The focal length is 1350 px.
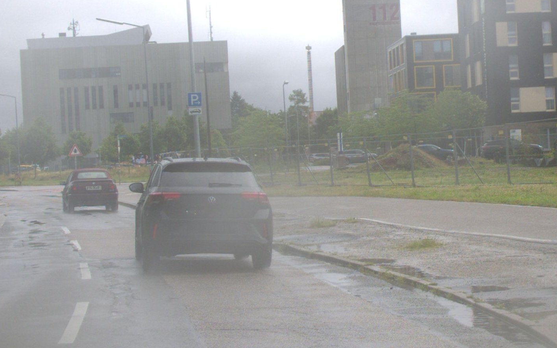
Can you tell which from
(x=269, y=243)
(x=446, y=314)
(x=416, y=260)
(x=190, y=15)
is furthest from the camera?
(x=190, y=15)

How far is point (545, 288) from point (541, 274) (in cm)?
143

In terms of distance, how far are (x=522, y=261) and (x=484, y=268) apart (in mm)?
928

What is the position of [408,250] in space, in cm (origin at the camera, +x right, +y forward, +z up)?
(202, 2095, -117)

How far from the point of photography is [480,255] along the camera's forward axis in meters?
19.0

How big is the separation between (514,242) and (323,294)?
622cm

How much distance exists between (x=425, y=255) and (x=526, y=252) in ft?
4.87

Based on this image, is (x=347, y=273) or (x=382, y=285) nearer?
(x=382, y=285)

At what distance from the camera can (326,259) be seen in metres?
20.8

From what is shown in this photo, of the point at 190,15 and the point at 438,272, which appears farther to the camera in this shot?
the point at 190,15

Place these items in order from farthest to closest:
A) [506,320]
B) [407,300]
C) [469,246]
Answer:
[469,246] → [407,300] → [506,320]

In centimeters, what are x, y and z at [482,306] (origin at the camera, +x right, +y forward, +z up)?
(209, 1379, -135)

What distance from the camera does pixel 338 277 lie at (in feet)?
57.5

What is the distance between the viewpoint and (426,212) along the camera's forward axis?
1159 inches

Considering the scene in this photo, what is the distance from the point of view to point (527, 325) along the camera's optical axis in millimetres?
11645

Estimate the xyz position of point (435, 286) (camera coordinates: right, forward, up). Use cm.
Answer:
(183, 1566, -130)

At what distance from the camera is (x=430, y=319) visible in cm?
1250

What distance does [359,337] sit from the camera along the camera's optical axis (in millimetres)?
11496

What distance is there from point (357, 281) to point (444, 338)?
5.87 meters

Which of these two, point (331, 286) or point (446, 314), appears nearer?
point (446, 314)

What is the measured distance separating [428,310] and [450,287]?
2204 mm

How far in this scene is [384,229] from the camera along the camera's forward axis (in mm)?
26084

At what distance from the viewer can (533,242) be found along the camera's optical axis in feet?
65.4
